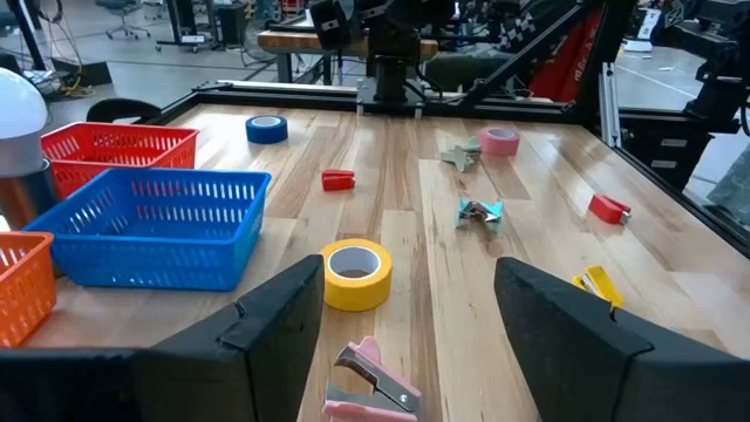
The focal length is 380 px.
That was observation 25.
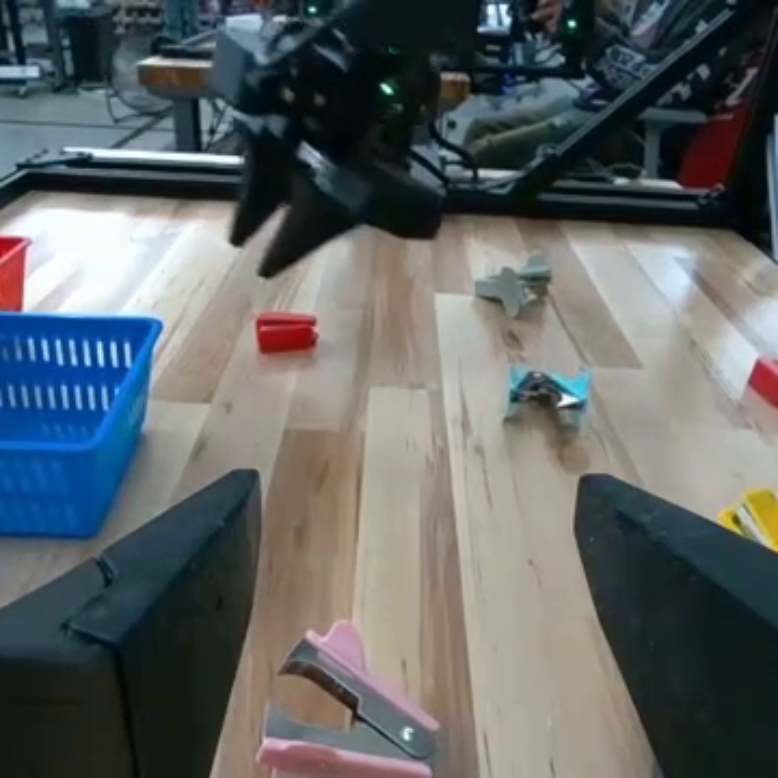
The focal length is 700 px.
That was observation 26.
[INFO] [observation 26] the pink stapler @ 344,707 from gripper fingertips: 0.16 metres
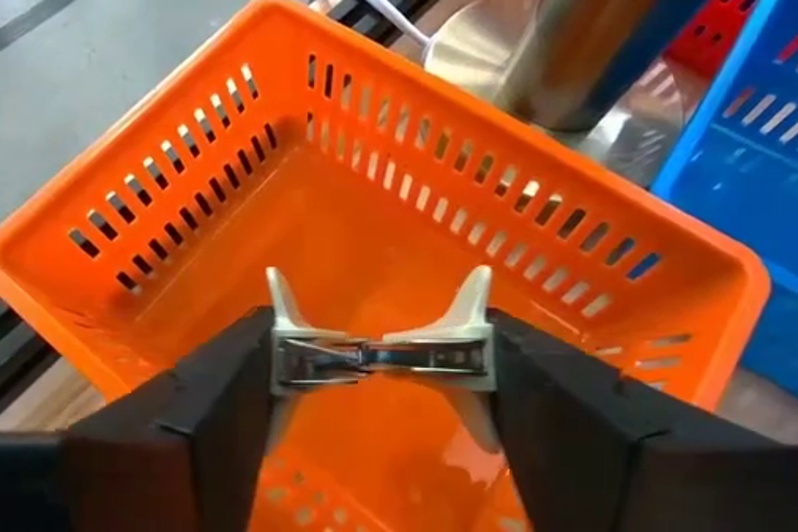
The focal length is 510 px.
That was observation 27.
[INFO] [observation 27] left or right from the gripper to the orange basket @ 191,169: left
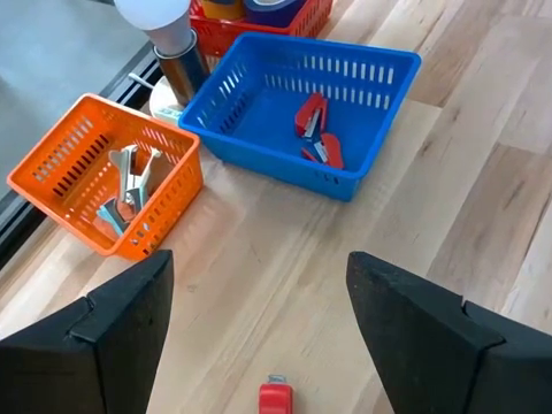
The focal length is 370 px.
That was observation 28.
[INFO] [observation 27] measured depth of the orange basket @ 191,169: 0.16 metres
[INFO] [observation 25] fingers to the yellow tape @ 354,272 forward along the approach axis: 0.19 metres
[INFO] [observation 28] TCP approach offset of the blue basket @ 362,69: 0.21 metres
